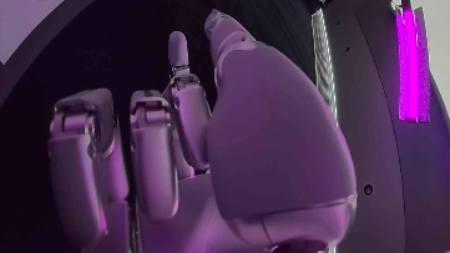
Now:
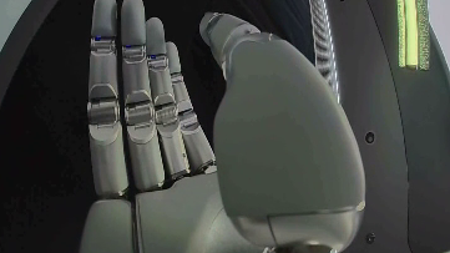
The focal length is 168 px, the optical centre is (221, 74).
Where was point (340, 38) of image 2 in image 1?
[343, 87]
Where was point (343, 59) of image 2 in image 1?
[344, 109]
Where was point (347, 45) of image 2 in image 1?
[349, 95]
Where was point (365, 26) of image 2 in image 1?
[368, 77]
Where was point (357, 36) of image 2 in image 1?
[359, 87]
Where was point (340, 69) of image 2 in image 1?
[341, 118]
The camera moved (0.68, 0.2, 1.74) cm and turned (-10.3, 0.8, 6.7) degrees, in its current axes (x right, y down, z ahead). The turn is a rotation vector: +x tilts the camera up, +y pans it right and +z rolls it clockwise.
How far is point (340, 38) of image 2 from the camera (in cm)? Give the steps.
In image 1: (343, 87)
Lens distortion: too large to triangulate
Estimated depth: about 173.9 cm
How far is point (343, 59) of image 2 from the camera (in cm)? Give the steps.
In image 1: (344, 109)
Lens distortion: too large to triangulate
Estimated depth: about 164.8 cm
